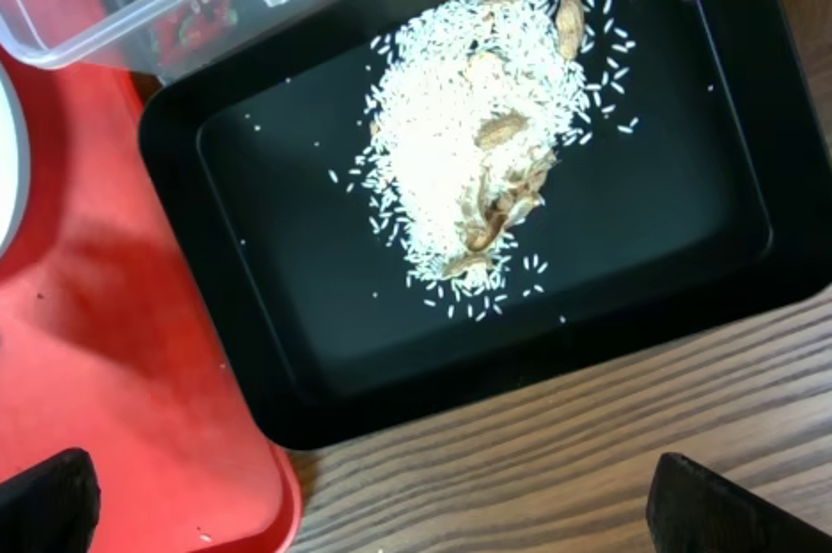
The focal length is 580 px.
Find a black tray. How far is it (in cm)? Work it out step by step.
Position in the image: (690, 227)
Endpoints: (189, 260), (798, 70)
Apparent size = sqrt((798 - 189)**2 + (260 - 70)**2) = 638 px
Real size ~ 27.1 cm
Depth = focal length * real size / apparent size = 580 * 27.1 / 638 = 24.6 cm
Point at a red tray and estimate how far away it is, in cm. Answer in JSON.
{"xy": [107, 381], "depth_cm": 33.7}
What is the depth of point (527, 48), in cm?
26.7
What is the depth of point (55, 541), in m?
0.08
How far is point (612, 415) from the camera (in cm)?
29.0
